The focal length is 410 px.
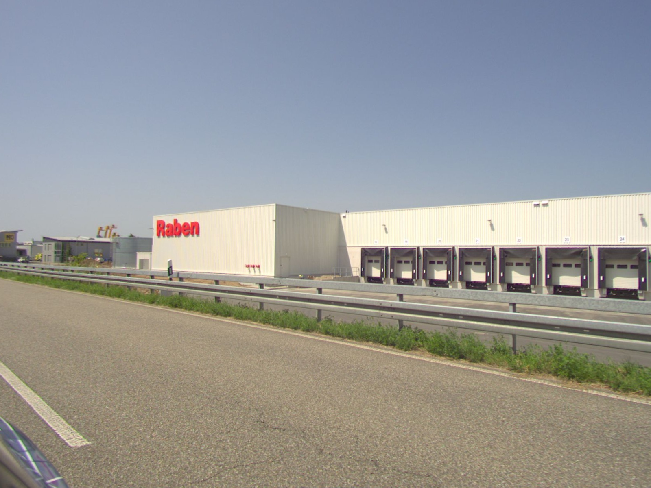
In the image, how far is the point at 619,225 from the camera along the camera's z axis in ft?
107

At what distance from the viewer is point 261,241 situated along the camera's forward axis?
4405cm

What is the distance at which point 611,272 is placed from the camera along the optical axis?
32.9 m

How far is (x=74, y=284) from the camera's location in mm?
17604

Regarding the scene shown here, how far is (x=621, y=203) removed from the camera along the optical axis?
32.5m

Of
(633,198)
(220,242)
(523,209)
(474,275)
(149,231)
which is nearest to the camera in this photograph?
(633,198)

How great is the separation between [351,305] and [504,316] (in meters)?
9.70

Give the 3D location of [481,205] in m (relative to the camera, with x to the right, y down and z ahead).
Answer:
(15.58, -3.69, 39.81)

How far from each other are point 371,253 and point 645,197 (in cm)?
2593

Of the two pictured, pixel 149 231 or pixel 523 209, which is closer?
pixel 523 209

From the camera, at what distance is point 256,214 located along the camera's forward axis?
44734 mm

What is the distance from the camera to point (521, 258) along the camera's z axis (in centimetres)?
3727

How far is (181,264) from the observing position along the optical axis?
5362 centimetres

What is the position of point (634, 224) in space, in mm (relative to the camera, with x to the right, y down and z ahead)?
(25045, -1521, 31899)

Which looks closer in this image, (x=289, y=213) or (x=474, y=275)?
(x=474, y=275)

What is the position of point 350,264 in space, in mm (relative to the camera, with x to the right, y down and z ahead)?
(3155, 2481, 49751)

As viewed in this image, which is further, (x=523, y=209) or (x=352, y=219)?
(x=352, y=219)

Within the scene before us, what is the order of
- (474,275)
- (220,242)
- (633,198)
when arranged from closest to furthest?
(633,198) < (474,275) < (220,242)

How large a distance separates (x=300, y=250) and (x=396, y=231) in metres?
11.0

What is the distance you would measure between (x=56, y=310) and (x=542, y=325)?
63.1ft

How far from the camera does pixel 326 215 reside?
162 ft

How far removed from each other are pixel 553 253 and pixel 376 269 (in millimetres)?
19058

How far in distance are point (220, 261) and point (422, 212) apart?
24036mm
